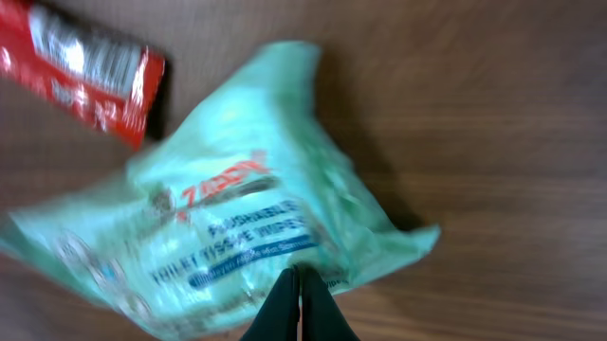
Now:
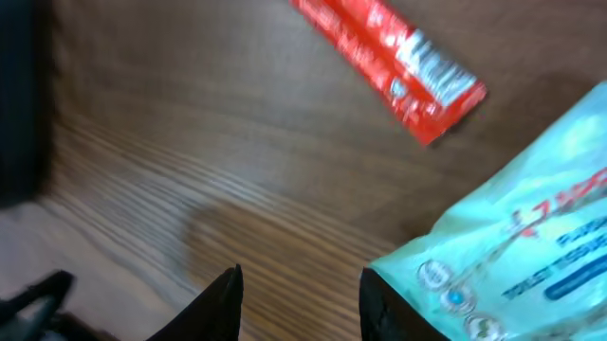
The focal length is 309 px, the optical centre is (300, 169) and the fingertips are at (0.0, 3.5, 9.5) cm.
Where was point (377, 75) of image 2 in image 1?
[34, 81]
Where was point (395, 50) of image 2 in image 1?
[31, 45]
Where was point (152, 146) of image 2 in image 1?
out of view
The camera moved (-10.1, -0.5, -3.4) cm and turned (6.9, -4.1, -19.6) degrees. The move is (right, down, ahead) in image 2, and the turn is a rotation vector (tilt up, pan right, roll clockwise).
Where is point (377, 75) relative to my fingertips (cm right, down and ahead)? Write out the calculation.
Match in image 1: (34, 81)
Lens distortion: small
With the camera's turn undone = (34, 81) rotated by (-6.9, 4.1, 19.6) degrees = (113, 51)
Disparity in x = 113 - 377 = -264 px
Pixels from centre = 113 - 300 = -187 px
Depth = (focal length × move right - pixels from centre × move ahead) / disparity = (309 × (-10.1) - (-187) × (-3.4)) / (-264) = (-3120.9 - 635.8) / (-264) = -3756.7 / (-264) = 14.2 cm
Right of the camera = (x - centre x) × depth / focal length = (377 - 300) × 14.2 / 309 = 3.5 cm
Down from the camera = (y - centre y) × depth / focal length = (75 - 169) × 14.2 / 309 = -4.3 cm
Offset = (right, down, depth) - fingertips = (3.5, -4.3, 14.2) - (0.0, 3.5, 9.5) = (3.5, -7.8, 4.7) cm
Between the fingers? no
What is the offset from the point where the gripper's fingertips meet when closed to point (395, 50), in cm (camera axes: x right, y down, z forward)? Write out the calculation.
Match in image 1: (31, 45)
Lens distortion: small
With the camera's turn undone = (31, 45) rotated by (-6.9, 4.1, 19.6) degrees = (124, 21)
Disparity in x = 124 - 395 = -271 px
Pixels from centre = 124 - 300 = -176 px
Depth = (focal length × move right - pixels from centre × move ahead) / disparity = (309 × (-10.1) - (-176) × (-3.4)) / (-271) = (-3120.9 - 598.4) / (-271) = -3719.3 / (-271) = 13.7 cm
Right of the camera = (x - centre x) × depth / focal length = (395 - 300) × 13.7 / 309 = 4.2 cm
Down from the camera = (y - centre y) × depth / focal length = (50 - 169) × 13.7 / 309 = -5.3 cm
Offset = (right, down, depth) - fingertips = (4.2, -5.3, 13.7) - (0.0, 3.5, 9.5) = (4.2, -8.8, 4.2) cm
Between the fingers? no
